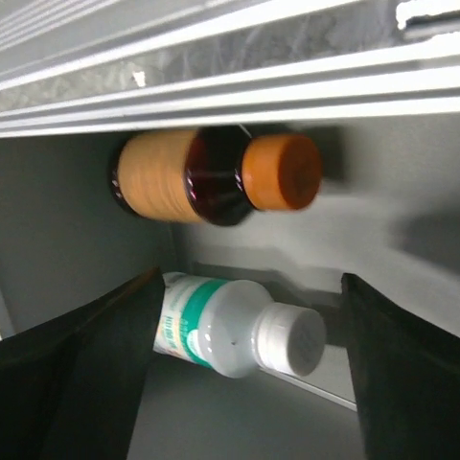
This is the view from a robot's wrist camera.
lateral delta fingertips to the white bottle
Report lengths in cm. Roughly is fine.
left 1
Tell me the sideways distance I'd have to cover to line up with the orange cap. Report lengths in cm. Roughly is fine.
right 1
